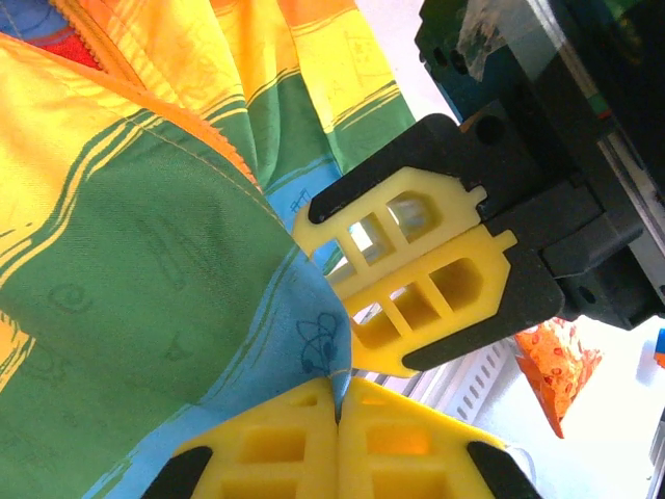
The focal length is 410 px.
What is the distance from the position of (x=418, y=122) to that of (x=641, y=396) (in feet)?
2.180

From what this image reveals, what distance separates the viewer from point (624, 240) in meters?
0.086

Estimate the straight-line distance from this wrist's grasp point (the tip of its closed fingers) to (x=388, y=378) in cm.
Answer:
21.7

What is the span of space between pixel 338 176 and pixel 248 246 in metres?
0.170

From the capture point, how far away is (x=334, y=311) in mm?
95

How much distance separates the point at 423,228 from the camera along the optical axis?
0.097 meters

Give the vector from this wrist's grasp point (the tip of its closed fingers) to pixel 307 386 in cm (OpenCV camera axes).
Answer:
(-0.7, -0.6, -0.8)

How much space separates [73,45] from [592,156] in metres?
0.198

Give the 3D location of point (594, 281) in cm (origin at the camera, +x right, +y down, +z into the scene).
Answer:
(7.2, 0.9, 11.1)

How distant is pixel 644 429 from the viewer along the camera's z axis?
562 millimetres

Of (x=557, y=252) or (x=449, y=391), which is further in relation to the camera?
(x=449, y=391)

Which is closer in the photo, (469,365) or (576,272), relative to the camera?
(576,272)

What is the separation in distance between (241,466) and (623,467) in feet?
2.109

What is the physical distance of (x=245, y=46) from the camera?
0.220 m

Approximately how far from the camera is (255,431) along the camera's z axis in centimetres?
7.1

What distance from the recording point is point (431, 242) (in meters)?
0.094

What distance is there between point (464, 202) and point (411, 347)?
0.124 ft

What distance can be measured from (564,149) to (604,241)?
0.84 inches

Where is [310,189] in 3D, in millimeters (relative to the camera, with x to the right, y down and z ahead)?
(-14, -36, 248)

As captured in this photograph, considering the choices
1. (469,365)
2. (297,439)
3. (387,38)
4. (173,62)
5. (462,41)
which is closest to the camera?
(297,439)

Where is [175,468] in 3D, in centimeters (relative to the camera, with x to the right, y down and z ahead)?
(-2.3, 3.3, 6.0)

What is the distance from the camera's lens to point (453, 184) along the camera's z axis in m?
0.091

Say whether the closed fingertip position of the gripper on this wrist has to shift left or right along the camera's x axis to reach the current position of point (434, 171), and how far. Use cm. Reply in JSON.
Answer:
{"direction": "right", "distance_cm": 2.1}

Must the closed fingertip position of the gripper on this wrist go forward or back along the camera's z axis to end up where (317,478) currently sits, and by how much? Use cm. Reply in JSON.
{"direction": "back", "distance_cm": 3.6}

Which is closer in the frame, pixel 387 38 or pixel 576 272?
pixel 576 272

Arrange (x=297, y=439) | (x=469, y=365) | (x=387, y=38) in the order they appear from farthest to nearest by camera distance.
(x=469, y=365) → (x=387, y=38) → (x=297, y=439)

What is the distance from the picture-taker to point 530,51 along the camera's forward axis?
0.266ft
